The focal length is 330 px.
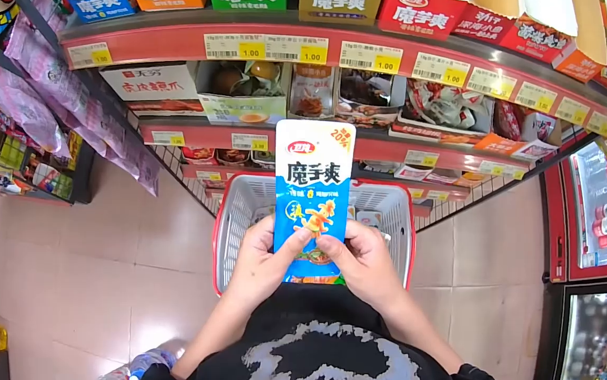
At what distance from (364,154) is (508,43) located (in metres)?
0.478

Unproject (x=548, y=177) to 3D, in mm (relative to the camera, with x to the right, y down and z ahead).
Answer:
(1462, -86, 1520)

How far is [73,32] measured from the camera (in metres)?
0.272

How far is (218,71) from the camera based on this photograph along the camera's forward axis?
18.89 inches

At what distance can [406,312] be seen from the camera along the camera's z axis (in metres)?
0.313

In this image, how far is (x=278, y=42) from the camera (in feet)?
0.945

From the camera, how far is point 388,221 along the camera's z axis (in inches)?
33.29

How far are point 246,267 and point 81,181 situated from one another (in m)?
1.497

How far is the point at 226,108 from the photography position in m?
0.454

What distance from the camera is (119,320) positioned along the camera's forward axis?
4.187 feet

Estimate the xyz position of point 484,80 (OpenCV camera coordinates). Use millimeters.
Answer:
(197, -119, 297)

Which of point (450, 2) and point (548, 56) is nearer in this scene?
point (450, 2)

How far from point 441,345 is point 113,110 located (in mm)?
579

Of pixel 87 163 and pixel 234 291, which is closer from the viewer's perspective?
pixel 234 291

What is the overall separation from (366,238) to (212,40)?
24.5 cm

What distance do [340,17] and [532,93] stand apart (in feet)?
0.791

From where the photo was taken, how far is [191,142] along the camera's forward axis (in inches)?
26.20

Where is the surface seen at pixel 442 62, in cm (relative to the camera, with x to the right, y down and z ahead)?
(14.3, -13.0, 29.0)

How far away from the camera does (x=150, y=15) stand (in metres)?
0.275

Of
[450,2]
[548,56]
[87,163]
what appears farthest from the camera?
[87,163]

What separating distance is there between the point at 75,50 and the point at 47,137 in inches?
4.23

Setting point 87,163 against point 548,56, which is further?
point 87,163

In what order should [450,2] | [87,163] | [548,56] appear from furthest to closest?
[87,163]
[548,56]
[450,2]
